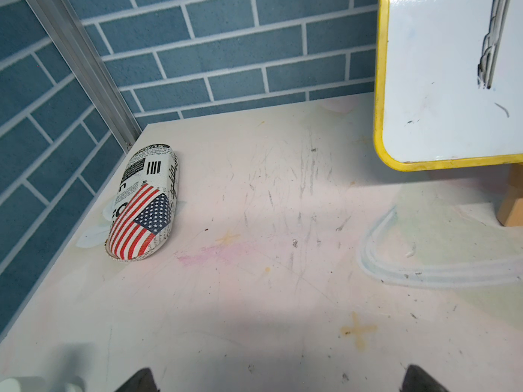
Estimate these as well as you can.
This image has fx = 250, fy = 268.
**Measuring horizontal pixel position from the image's left edge, is the flag-printed pouch farther from that edge than the wooden block @ (520,208)?**
No

**Would you be wrong to say the flag-printed pouch is in neither the centre nor the right of the picture?**
No

